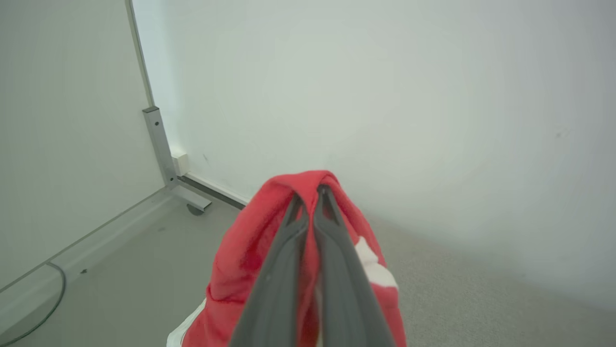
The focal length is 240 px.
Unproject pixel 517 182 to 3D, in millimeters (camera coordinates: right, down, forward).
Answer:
(441, -3, 477)

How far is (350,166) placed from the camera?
0.605 meters

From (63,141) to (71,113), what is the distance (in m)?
0.077

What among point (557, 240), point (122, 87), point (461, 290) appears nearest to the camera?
point (461, 290)

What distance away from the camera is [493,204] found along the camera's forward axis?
0.516m

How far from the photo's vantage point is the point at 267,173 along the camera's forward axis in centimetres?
71.8

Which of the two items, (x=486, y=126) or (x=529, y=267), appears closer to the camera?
(x=486, y=126)

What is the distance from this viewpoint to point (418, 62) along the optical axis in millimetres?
446

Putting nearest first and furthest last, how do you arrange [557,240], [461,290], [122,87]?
[461,290], [557,240], [122,87]

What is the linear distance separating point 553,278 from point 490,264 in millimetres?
143

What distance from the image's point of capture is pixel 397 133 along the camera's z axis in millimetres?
525

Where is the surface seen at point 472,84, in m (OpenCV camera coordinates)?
(0.308, -0.189, 0.429)

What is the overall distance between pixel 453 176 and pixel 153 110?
2.869 feet

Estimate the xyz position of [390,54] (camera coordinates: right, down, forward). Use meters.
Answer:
(0.162, -0.258, 0.456)

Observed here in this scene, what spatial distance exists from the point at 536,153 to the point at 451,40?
0.278 meters

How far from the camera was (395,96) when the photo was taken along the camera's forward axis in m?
0.490

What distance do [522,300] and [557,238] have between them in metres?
0.199

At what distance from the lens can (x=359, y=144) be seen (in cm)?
57.0

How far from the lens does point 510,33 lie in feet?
1.219

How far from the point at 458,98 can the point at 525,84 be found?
107 millimetres

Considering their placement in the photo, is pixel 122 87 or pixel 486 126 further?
pixel 122 87

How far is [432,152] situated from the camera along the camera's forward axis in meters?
0.515

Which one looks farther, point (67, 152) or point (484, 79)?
point (67, 152)
